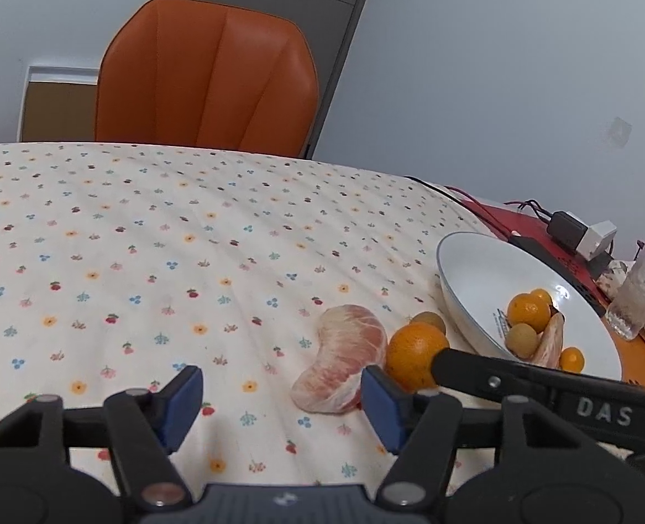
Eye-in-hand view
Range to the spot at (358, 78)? Approx. 1.706 metres.
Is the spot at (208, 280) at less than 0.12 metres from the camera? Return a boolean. False
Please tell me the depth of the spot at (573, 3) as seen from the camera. Approx. 0.783 metres.
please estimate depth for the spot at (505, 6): Approx. 0.991 metres.
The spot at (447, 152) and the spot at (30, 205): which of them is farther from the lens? The spot at (447, 152).
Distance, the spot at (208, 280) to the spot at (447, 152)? Approx. 1.171 metres.
